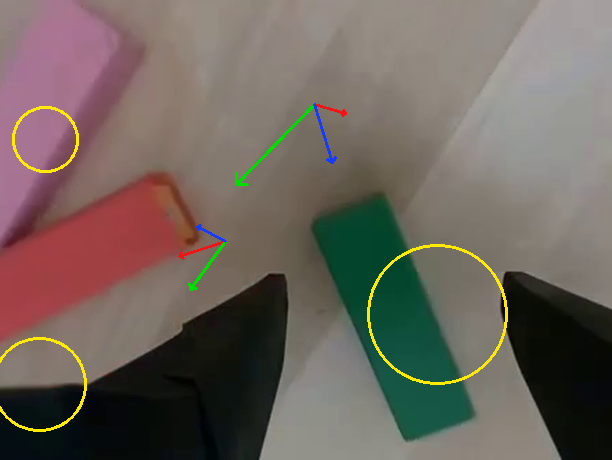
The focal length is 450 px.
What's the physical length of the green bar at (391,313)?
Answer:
About 0.079 m.
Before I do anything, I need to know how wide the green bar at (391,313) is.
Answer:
About 0.025 m.
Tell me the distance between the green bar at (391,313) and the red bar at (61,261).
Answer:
About 0.100 m.
